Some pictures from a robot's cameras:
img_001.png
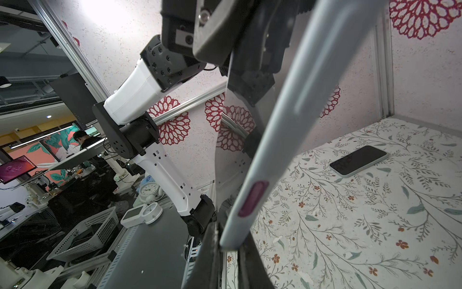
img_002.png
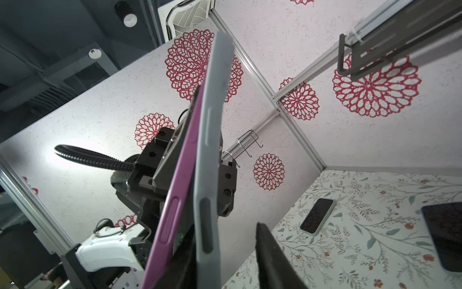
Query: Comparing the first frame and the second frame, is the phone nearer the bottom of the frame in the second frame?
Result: Yes
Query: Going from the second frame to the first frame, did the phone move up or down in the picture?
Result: Up
